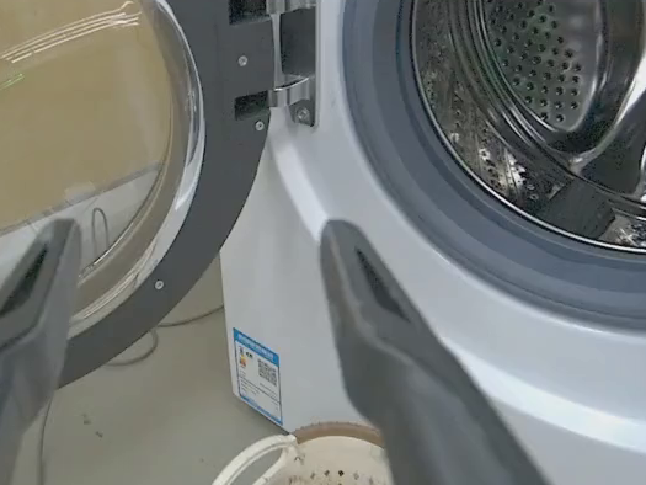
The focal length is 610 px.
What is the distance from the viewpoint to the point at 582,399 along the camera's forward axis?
473 millimetres

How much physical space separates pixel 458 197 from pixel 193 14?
0.826 ft

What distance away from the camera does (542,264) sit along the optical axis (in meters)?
0.466

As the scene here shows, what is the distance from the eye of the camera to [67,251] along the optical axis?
0.308ft

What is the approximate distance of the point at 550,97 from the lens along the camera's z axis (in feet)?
2.560

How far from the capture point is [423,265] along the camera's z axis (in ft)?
1.676

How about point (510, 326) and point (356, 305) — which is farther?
point (510, 326)

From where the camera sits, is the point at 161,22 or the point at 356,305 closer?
the point at 356,305

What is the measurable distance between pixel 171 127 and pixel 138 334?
191 millimetres

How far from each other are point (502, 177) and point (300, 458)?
40.1 centimetres

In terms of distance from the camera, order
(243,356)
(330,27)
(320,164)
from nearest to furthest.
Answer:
(330,27) → (320,164) → (243,356)

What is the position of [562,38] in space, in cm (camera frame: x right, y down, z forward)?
(27.1, -23.5, 74.3)

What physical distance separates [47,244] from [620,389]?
44.4cm

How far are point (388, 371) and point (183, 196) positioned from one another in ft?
1.048

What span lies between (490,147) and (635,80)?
16.0 cm

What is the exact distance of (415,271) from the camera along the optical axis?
0.518 m

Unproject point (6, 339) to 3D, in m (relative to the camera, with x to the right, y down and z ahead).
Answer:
(-0.043, 0.014, 0.076)

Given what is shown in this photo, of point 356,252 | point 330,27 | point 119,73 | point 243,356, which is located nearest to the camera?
point 356,252

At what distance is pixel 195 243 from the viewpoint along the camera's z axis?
475 millimetres

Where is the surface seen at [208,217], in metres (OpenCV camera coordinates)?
(-0.091, -0.020, 0.475)

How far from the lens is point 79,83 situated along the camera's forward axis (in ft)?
1.092

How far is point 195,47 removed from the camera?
0.408 metres

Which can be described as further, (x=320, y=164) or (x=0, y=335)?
(x=320, y=164)
